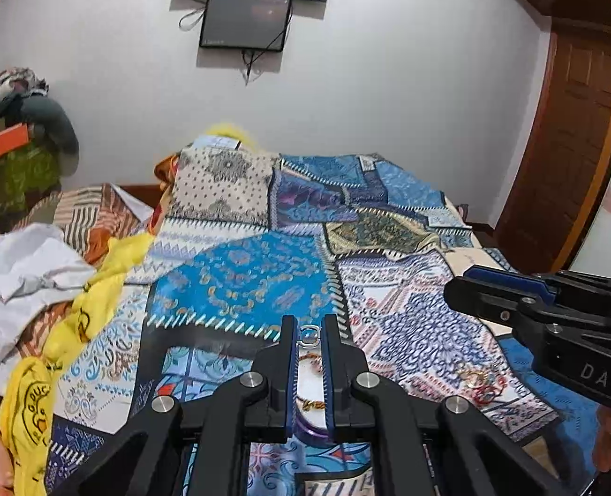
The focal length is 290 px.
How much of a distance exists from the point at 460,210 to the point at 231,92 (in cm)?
150.3

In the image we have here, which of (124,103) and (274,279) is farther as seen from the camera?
(124,103)

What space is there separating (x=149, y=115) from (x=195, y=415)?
154.8 cm

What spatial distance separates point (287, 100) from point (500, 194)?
6.016 ft

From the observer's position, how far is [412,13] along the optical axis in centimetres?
112.0

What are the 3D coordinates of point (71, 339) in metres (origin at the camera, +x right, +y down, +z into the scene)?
(-0.369, 0.141, 0.324)

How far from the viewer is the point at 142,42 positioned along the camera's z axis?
3.187 feet

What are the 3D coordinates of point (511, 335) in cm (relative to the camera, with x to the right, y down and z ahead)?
(24.3, 10.3, 26.6)

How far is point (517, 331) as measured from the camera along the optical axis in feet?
0.320

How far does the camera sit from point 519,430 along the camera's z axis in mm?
150

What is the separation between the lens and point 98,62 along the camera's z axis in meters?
0.944

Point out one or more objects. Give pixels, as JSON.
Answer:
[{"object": "small silver ring", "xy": [309, 335]}, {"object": "wooden door", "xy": [569, 114]}, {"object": "yellow printed scarf", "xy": [53, 353]}]

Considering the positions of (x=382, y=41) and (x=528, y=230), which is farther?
(x=528, y=230)

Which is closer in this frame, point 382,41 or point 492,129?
point 382,41

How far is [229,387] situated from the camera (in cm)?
7.6

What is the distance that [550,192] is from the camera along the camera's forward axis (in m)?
1.408

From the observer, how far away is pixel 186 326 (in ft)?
0.864

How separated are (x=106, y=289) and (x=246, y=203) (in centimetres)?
33.8
